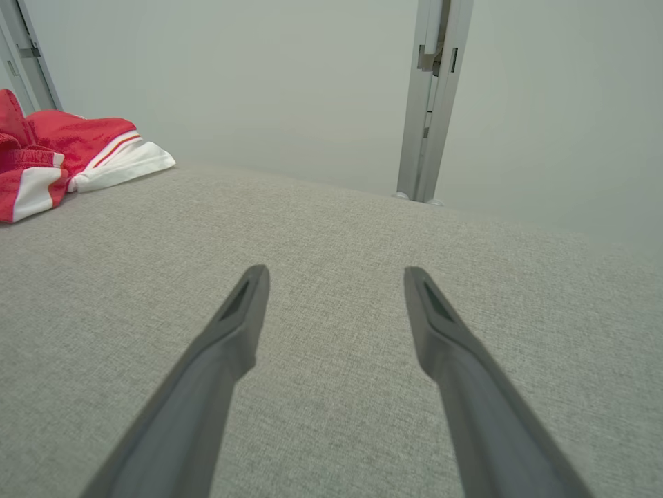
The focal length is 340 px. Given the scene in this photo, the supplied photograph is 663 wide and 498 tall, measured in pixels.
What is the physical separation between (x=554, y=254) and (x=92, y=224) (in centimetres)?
43.0

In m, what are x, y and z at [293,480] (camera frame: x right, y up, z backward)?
(-0.017, -0.104, -0.153)

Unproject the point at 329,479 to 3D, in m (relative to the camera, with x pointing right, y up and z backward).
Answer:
(-0.001, -0.103, -0.153)

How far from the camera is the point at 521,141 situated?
1.875 ft

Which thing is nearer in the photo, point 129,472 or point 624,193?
point 129,472

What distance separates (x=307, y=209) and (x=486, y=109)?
1.305 feet

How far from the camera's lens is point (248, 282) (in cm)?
9.9

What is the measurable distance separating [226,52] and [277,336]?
664 mm

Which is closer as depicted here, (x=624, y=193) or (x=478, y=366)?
(x=478, y=366)

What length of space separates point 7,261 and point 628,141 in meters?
0.787

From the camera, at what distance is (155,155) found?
1.453 ft

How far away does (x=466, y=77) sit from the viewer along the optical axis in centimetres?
55.2

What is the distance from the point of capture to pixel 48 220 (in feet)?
1.104

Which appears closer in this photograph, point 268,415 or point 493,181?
point 268,415

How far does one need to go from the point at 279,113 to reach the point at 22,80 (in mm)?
749

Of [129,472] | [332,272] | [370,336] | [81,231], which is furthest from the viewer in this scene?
[81,231]

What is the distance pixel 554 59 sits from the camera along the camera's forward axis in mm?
499

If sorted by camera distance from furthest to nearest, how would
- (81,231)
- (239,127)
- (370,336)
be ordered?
(239,127) → (81,231) → (370,336)

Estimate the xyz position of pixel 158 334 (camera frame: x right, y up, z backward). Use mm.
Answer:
(-111, -55, -216)

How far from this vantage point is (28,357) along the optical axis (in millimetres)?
204

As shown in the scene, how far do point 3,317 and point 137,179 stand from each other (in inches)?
9.37

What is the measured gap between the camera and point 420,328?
3.49 inches

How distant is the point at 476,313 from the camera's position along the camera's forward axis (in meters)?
0.232
